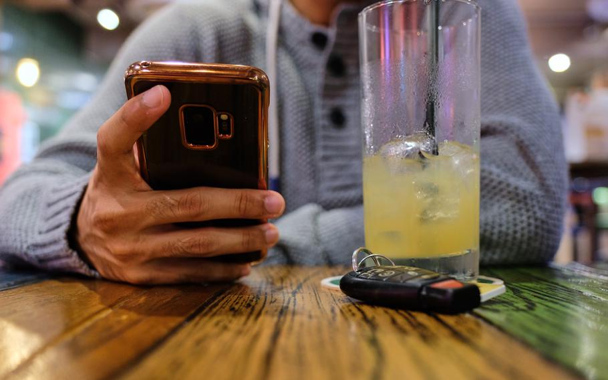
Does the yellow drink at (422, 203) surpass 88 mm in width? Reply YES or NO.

NO.

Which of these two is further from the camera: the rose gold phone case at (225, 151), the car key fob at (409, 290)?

The rose gold phone case.

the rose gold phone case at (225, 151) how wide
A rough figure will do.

Roughly 73 mm.

